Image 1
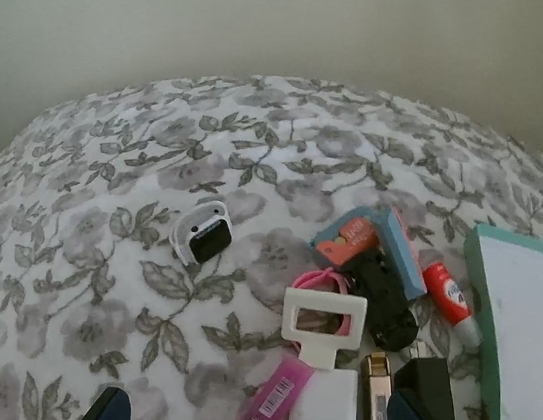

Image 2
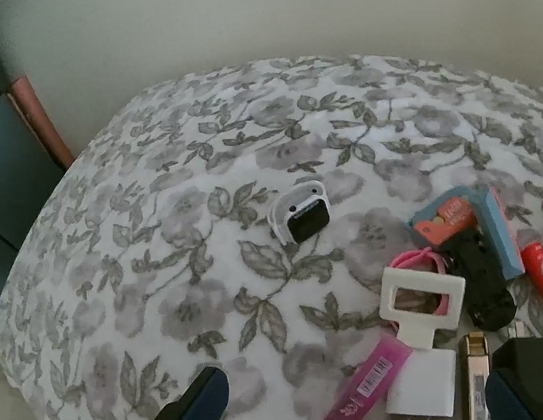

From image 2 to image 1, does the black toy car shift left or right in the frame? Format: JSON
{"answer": "left"}
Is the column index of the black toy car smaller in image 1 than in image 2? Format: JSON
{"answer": "yes"}
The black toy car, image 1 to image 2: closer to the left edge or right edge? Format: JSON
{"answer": "right edge"}
